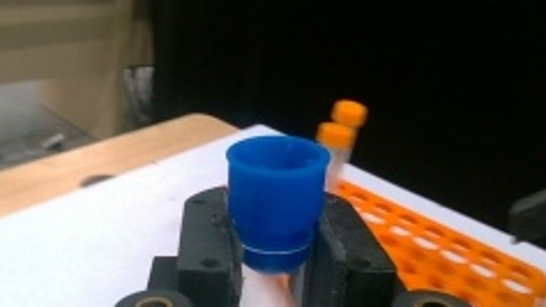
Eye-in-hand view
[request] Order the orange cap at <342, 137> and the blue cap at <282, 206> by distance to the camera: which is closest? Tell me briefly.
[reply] Looks like the blue cap.
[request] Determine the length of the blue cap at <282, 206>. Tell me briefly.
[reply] About 2.8 cm.
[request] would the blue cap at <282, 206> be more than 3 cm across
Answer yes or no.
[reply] No
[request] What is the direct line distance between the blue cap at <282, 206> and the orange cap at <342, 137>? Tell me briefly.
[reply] Around 25.7 cm.
